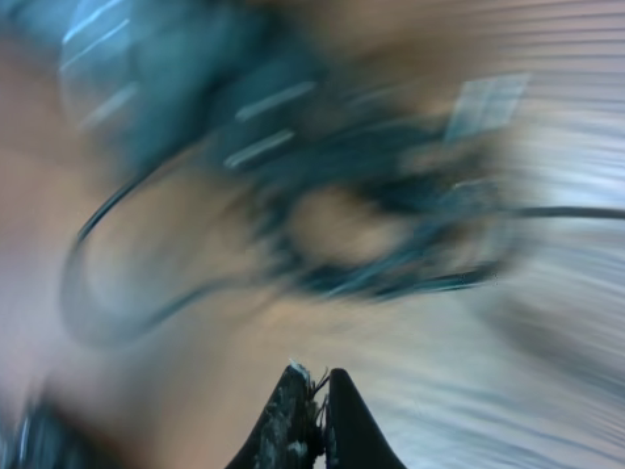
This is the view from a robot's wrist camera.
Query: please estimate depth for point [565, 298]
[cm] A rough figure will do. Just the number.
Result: 22
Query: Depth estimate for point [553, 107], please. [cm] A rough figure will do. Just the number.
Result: 23
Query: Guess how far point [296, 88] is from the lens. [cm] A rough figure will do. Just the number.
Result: 32
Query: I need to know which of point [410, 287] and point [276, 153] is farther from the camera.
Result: point [276, 153]
